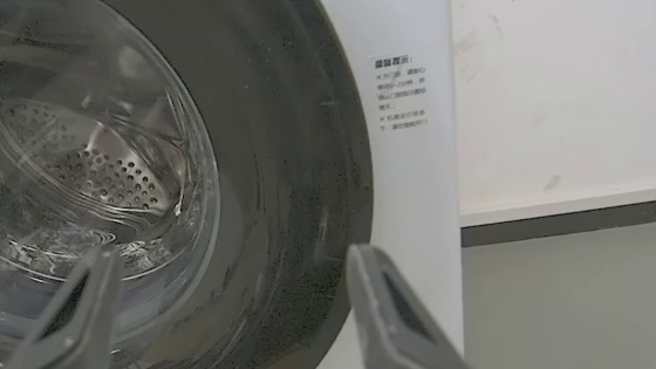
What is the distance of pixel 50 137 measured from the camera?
1.428ft

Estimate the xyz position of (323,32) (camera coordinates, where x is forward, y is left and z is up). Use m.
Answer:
(0.308, 0.003, 0.078)

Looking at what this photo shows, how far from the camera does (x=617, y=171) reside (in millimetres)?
970

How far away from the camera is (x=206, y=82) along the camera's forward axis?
1.120 feet

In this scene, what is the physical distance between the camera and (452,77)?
36.5cm

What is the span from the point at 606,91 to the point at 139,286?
74.8 cm

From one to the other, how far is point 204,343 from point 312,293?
0.343 feet

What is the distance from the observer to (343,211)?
1.152ft

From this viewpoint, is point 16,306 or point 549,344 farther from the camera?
point 549,344

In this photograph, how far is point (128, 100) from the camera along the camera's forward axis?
0.41m

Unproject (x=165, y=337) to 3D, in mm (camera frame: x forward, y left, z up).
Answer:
(436, 128, -121)

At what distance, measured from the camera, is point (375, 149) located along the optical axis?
1.233 ft

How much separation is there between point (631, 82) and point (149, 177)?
74.7 centimetres

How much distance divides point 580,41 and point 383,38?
63.2 cm

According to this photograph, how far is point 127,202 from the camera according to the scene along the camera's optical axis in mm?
453

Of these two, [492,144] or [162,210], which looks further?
[492,144]

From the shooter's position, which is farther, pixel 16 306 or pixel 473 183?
pixel 473 183

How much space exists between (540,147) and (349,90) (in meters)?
0.71

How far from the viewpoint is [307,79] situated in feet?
1.06

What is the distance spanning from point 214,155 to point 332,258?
0.10 meters

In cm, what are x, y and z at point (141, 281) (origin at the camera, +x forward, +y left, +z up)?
(45.7, 15.4, -8.0)
